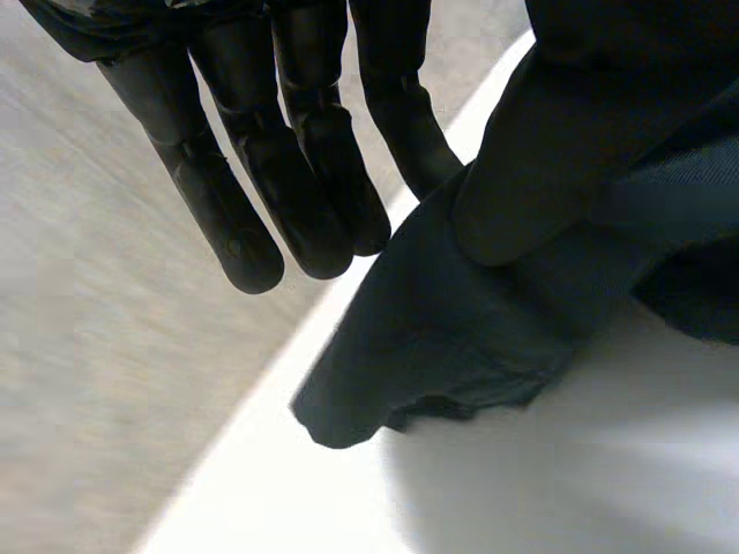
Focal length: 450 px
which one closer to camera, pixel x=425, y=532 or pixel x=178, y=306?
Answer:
Pixel x=425, y=532.
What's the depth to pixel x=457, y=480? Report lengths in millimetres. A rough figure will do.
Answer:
215 millimeters.
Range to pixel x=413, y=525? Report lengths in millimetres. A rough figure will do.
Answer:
216 millimeters.
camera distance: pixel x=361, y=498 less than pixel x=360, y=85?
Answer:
Yes.
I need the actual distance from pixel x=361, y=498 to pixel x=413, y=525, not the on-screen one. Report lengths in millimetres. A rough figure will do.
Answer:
49 millimeters.
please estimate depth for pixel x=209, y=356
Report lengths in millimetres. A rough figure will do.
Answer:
535 millimeters.
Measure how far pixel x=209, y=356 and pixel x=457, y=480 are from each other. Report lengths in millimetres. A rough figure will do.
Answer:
395 millimeters.
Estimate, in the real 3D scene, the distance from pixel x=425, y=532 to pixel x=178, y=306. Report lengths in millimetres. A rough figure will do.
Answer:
409 millimeters.
